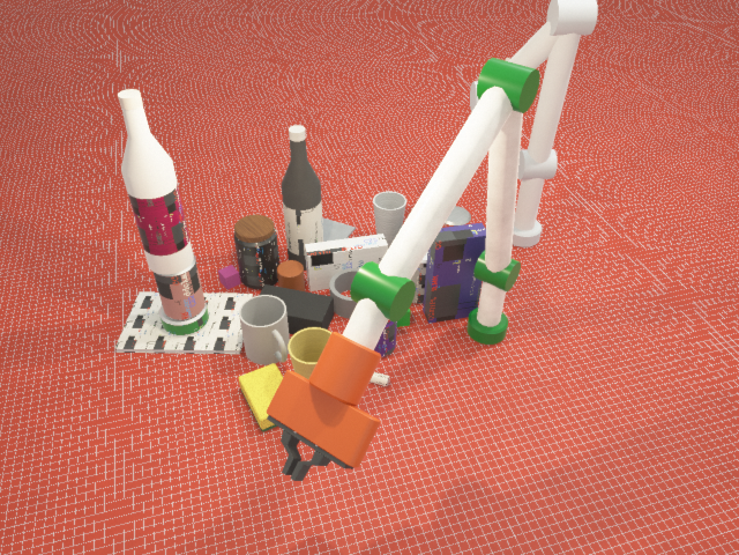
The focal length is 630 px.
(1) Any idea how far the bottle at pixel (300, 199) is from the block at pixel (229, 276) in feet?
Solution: 0.7 feet
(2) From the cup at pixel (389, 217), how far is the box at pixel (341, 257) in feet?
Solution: 0.5 feet
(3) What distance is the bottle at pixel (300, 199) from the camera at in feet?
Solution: 3.9 feet
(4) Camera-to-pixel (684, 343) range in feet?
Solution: 3.8 feet
